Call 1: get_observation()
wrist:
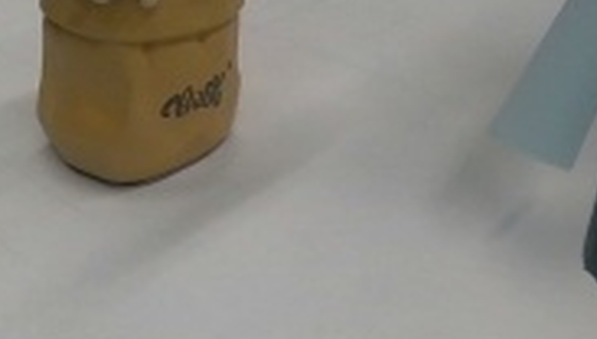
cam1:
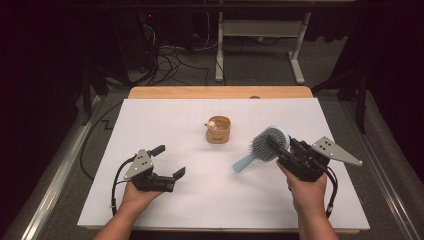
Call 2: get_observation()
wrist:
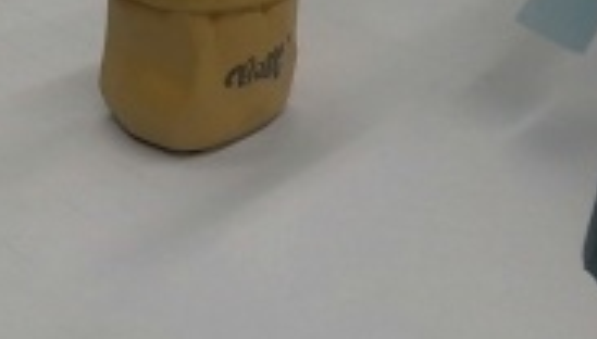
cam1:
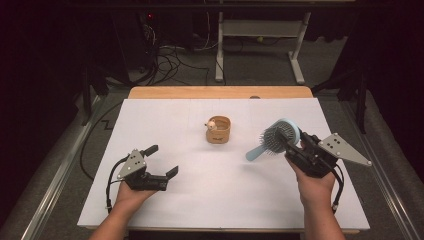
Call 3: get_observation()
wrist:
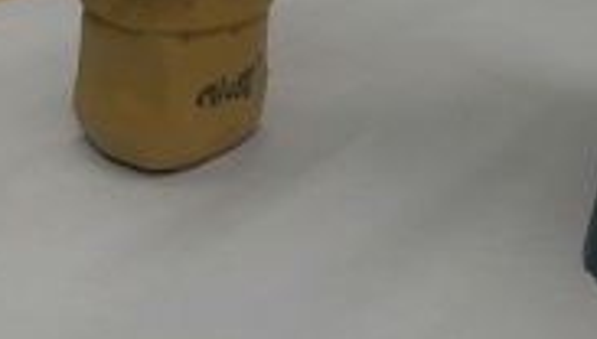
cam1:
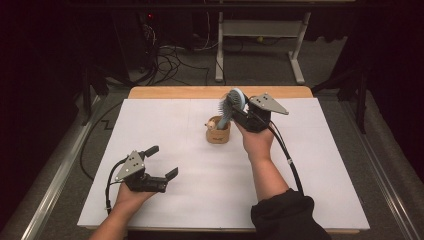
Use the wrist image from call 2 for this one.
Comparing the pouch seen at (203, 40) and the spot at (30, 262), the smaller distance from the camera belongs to the spot at (30, 262).
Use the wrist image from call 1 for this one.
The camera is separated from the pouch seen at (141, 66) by two hundred forty-seven millimetres.
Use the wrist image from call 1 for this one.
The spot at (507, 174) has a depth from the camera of three hundred ten millimetres.
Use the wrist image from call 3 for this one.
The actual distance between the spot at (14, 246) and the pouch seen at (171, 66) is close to eighty-six millimetres.
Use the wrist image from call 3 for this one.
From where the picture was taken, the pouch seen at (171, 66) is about two hundred sixty-one millimetres away.
